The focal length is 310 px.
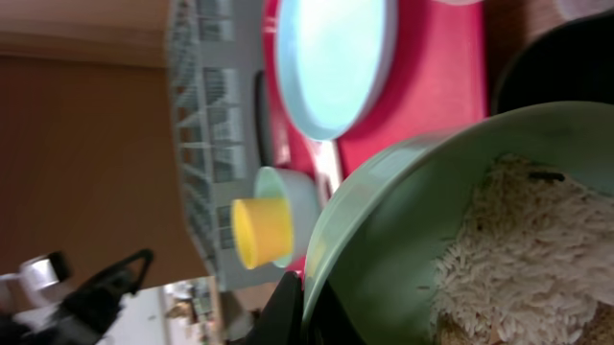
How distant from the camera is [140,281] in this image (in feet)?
1.55

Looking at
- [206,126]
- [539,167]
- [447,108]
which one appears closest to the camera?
[539,167]

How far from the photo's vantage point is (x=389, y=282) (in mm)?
122

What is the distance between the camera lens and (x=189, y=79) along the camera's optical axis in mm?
734

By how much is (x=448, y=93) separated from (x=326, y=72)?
0.471 ft

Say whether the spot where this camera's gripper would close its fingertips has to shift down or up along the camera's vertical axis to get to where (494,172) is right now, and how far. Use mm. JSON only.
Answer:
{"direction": "up", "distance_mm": 35}

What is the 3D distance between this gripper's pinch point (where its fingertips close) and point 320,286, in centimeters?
2.6

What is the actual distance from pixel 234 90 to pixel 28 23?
30.32 inches

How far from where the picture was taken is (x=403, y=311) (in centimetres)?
12.4

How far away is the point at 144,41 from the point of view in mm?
915

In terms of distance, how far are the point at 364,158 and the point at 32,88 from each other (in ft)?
3.33

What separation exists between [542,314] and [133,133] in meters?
1.04

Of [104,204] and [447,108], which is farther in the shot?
[104,204]

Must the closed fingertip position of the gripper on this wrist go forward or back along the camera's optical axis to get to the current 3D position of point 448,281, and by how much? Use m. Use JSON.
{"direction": "forward", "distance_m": 0.030}

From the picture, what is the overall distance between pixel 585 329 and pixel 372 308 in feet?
0.26

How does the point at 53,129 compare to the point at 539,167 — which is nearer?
the point at 539,167

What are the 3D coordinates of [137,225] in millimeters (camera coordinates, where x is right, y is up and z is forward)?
(-506, -164, 942)

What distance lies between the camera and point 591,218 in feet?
0.36

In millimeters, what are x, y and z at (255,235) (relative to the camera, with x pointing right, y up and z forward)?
(-47, -62, 302)

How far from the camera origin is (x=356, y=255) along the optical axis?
0.11 m

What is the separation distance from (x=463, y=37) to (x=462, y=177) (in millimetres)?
104

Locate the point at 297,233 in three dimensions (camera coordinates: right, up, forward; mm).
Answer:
(-6, -63, 316)

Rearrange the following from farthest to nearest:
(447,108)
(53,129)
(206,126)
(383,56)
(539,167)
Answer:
(53,129) → (206,126) → (383,56) → (447,108) → (539,167)

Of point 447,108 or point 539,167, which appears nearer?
point 539,167

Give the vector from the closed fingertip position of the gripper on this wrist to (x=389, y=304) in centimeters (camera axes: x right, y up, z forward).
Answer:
(3.4, -1.8, 2.8)

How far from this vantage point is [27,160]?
2.763 feet

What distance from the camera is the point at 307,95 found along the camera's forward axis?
0.34 meters
